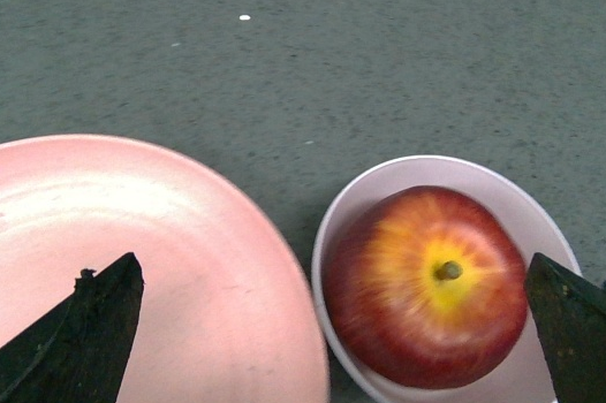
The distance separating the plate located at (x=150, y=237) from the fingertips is 6 inches.
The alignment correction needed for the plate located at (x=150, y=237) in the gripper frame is 3 inches left and 3 inches down.
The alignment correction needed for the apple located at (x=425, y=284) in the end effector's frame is 2 inches right and 2 inches down.
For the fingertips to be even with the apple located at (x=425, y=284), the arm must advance 2 inches.
